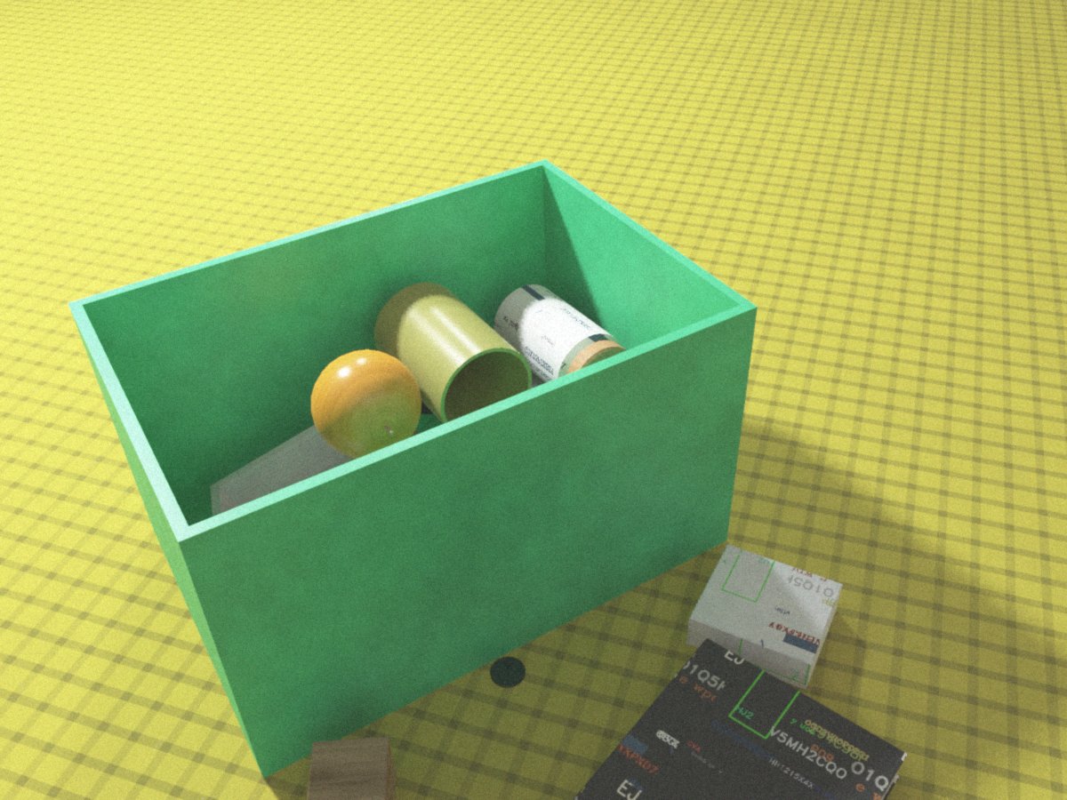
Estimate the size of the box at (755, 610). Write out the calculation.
True size ≈ 8.7 cm
Edges: (703, 591), (825, 637)
Apparent size = √((825 − 703)² + (637 − 591)²) = 130 px
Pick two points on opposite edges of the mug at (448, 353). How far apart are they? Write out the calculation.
True size ≈ 6.6 cm
Edges: (417, 382), (484, 322)
Apparent size = √((484 − 417)² + (382 − 322)²) = 90 px
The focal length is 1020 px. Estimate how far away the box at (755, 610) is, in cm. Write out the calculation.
Distance = focal length × true size / apparent size = 1020 × 8.7 / 130 = 68.3 cm
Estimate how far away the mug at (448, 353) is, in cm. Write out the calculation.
Distance = focal length × true size / apparent size = 1020 × 6.6 / 90 = 74.8 cm
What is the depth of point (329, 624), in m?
0.608
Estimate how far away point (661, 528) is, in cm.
74.2
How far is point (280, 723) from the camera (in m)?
0.633
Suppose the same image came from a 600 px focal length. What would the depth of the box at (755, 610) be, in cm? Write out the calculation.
Distance = focal length × true size / apparent size = 600 × 8.7 / 130 = 40.2 cm
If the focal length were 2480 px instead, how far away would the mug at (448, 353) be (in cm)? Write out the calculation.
Distance = focal length × true size / apparent size = 2480 × 6.6 / 90 = 181.9 cm
